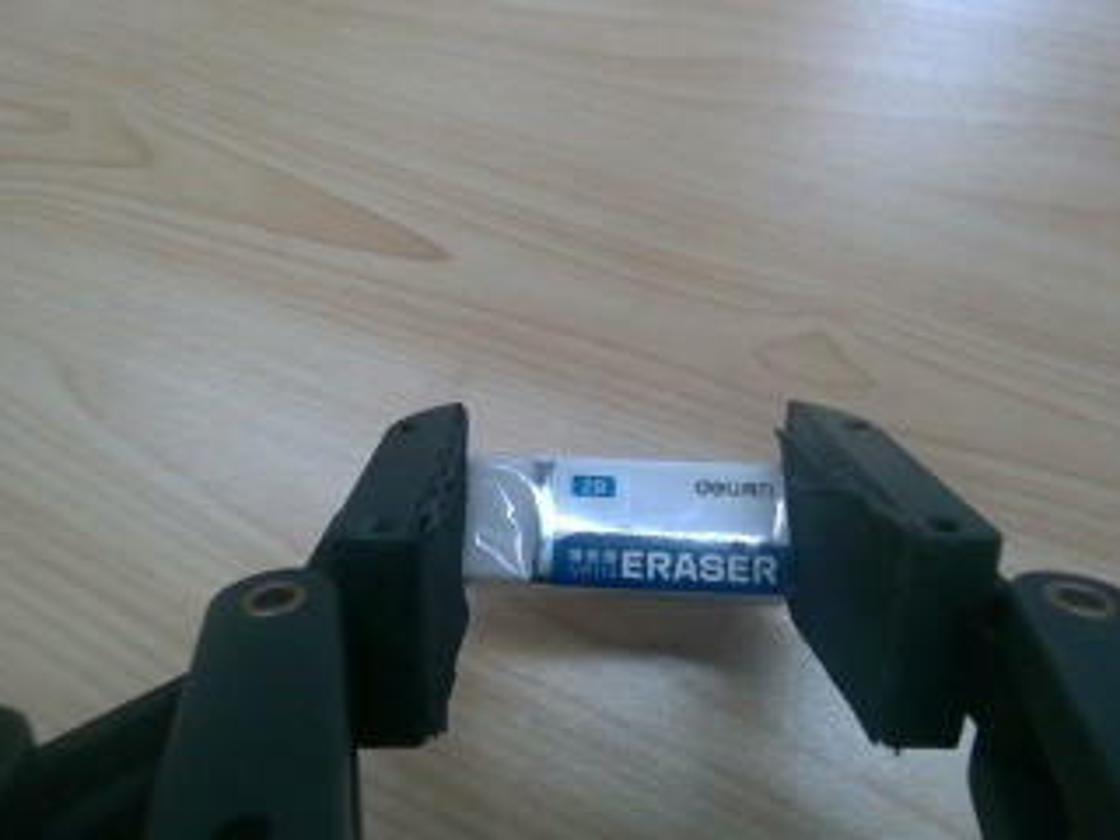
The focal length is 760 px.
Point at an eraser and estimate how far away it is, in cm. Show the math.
Position in the image: (624, 526)
Opposite edges: (624, 591), (630, 461)
Apparent span = sqrt((630 - 624)**2 + (591 - 461)**2) = 130 px
Real span ~ 1.4 cm
Depth = focal length * real span / apparent span = 760 * 1.4 / 130 = 8.2 cm
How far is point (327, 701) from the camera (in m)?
0.055
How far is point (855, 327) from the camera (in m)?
0.142
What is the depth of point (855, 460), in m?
0.081
